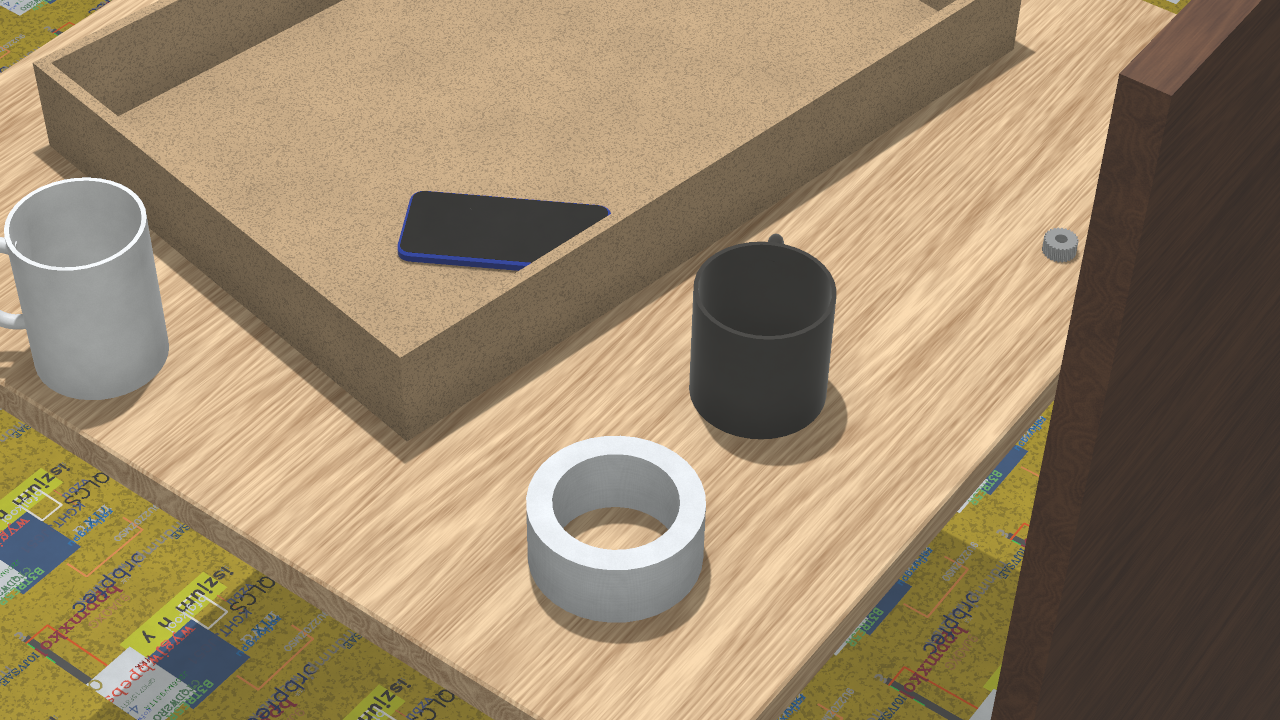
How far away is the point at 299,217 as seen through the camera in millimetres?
1644

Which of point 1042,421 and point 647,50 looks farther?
point 1042,421

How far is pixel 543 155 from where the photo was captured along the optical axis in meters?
1.696

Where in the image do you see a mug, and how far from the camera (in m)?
(756, 367), 1.459 m

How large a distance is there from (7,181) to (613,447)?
0.525 m

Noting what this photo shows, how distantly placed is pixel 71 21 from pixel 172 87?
1561 mm

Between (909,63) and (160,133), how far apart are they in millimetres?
543

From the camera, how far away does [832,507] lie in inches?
57.65

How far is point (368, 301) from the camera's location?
5.201 ft

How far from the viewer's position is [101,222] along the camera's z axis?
5.002 feet

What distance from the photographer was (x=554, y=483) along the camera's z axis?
1410mm

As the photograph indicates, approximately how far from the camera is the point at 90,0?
3256 millimetres

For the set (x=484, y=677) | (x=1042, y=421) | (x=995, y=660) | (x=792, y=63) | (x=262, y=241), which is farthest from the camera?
(x=1042, y=421)

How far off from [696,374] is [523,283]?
0.124 meters

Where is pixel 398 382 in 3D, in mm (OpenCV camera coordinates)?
(-150, 14, 1465)

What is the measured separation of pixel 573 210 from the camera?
5.386ft

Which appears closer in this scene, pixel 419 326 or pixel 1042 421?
pixel 419 326

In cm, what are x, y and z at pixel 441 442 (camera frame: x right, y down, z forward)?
(-12.6, 5.2, 149.8)
